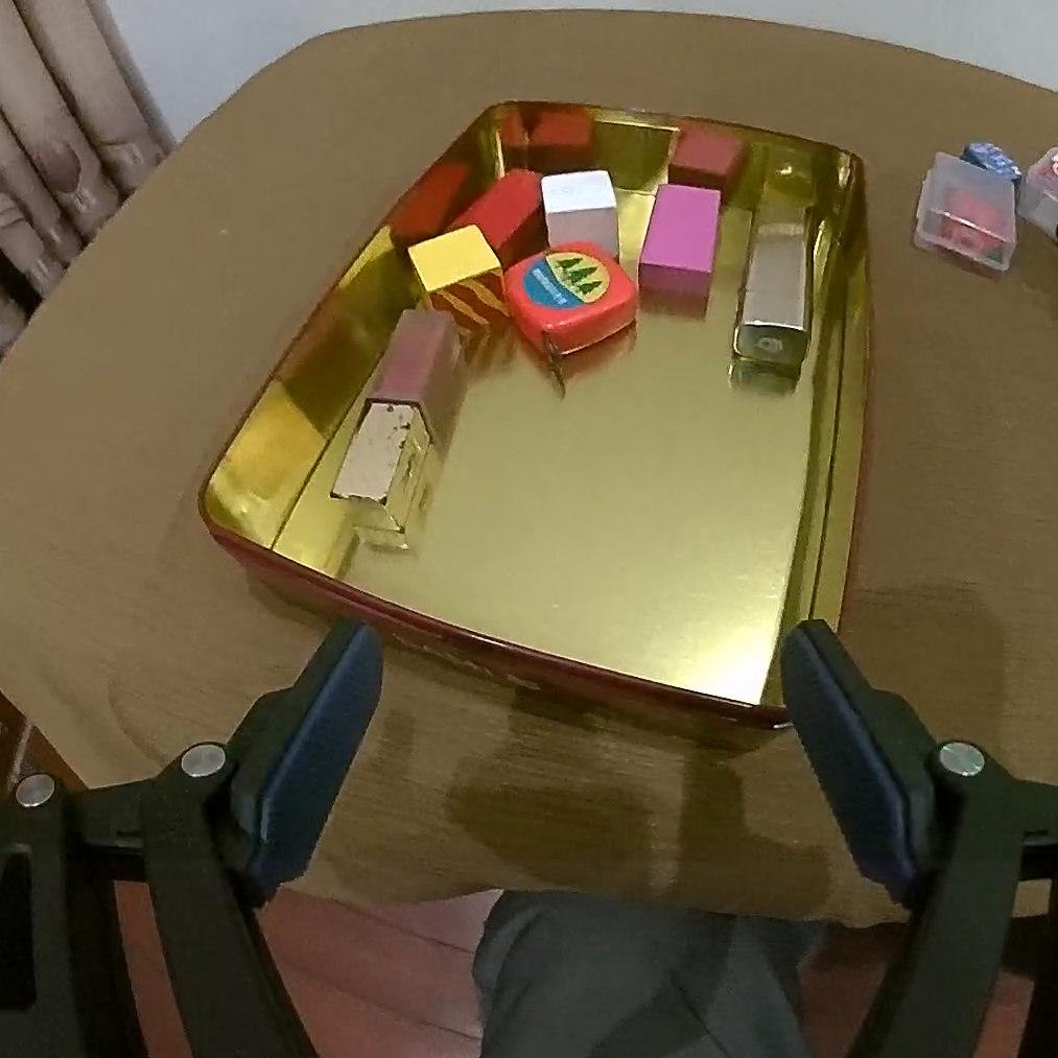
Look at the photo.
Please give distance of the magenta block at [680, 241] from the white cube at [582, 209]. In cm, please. 4.1
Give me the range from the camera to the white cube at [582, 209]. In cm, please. 23.6
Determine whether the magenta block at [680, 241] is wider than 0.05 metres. no
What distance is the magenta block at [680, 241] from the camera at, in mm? 242
